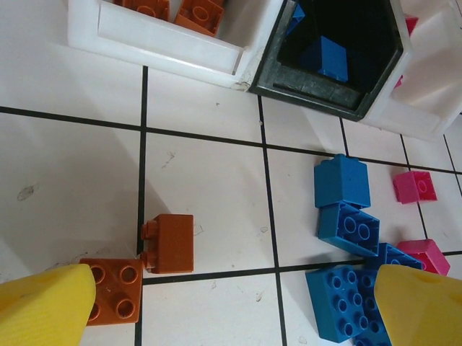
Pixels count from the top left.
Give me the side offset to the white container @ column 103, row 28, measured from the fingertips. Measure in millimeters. 75 millimeters left or so.
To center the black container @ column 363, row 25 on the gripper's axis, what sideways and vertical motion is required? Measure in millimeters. Shift 122 millimeters right and 80 millimeters up.
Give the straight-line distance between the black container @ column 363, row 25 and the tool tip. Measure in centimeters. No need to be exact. About 27 centimeters straight-line.
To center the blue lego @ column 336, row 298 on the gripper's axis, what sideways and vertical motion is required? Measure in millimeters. It's 76 millimeters right and 101 millimeters down.
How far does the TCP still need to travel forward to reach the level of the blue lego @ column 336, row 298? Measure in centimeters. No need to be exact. Roughly 8 centimeters.
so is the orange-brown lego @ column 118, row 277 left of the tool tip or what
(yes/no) Yes.
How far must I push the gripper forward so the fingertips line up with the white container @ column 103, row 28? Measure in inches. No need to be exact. 5 inches forward.
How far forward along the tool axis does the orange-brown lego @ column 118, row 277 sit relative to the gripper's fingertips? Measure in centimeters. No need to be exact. That'd be 4 centimeters.
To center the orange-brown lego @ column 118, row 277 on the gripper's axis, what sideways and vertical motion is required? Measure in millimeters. Go 59 millimeters left and 39 millimeters down.
